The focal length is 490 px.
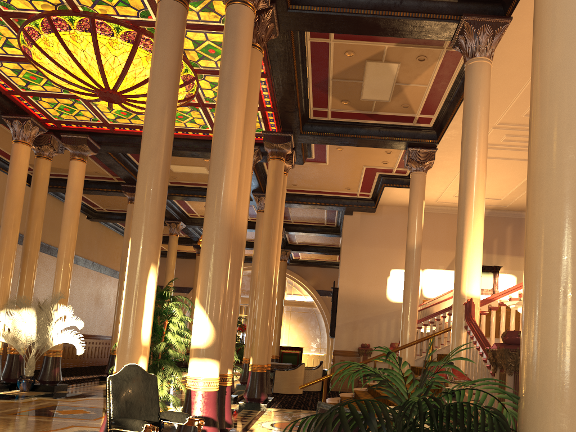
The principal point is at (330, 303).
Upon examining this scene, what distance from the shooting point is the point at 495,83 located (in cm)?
889

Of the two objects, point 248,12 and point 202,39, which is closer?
point 248,12

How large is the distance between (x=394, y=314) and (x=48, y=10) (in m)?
12.0

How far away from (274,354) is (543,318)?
20.8 meters

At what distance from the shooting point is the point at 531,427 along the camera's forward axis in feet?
6.86

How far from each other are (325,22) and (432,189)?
27.7 feet

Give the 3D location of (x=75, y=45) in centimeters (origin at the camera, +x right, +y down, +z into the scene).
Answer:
(-404, -408, 774)

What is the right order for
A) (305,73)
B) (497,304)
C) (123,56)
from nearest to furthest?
(497,304)
(123,56)
(305,73)

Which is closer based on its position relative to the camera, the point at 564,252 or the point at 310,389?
the point at 564,252

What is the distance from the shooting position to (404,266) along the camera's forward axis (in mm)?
16424

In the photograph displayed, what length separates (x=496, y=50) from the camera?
7.94m

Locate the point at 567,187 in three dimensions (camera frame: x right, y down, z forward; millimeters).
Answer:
(1032, -499, 2111)

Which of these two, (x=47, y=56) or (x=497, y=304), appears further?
(x=47, y=56)

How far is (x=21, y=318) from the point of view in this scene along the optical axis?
34.0ft

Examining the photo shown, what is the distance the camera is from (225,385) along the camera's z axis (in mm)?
6247

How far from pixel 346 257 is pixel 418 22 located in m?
9.97

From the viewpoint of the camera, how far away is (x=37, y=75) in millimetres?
9377

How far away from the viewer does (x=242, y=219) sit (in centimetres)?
647

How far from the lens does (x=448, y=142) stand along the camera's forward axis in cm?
1144

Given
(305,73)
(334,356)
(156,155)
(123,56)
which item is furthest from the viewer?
(334,356)

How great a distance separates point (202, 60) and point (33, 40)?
2645mm

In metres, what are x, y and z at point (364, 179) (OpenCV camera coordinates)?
(1.04, -3.52, 13.88)

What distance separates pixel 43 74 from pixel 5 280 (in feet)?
13.9
